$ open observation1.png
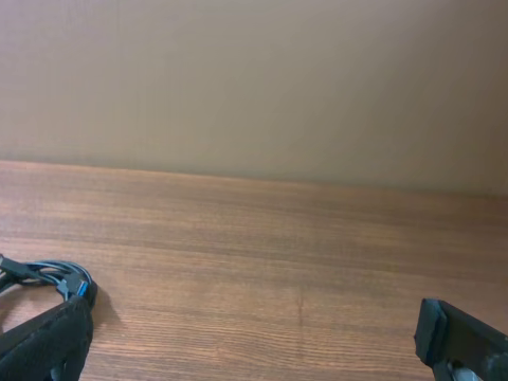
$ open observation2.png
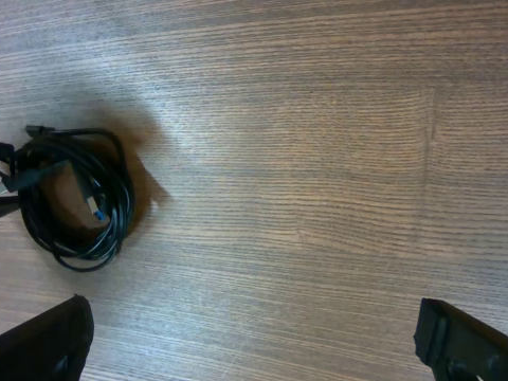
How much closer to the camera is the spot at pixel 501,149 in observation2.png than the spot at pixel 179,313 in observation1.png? 14.4 cm
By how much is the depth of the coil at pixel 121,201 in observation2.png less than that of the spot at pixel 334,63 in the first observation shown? 30.5 cm
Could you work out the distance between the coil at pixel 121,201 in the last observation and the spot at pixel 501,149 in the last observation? around 24.7 cm
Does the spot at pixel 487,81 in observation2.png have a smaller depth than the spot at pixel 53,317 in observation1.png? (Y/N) N
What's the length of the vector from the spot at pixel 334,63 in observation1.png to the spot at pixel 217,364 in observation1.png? around 47.4 cm
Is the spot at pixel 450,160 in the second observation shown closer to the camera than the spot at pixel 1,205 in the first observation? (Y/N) Y
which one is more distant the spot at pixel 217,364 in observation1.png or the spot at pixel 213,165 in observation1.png the spot at pixel 213,165 in observation1.png
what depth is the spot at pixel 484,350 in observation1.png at around 7.0 cm
